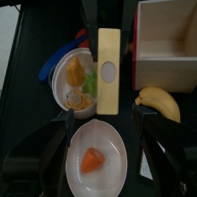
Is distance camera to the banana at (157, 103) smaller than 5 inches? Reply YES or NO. NO.
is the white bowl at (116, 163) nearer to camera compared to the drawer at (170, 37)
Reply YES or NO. YES.
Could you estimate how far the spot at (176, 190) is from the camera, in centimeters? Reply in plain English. From where the picture was taken, the spot at (176, 190) is about 8.1 centimeters away.
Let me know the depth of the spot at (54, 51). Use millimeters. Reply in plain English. Looking through the camera, the spot at (54, 51) is about 415 millimeters away.
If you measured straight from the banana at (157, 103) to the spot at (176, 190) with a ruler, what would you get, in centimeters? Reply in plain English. The distance separating the banana at (157, 103) and the spot at (176, 190) is roughly 22.4 centimeters.
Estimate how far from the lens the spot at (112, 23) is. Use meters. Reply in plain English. The camera is separated from the spot at (112, 23) by 0.423 meters.
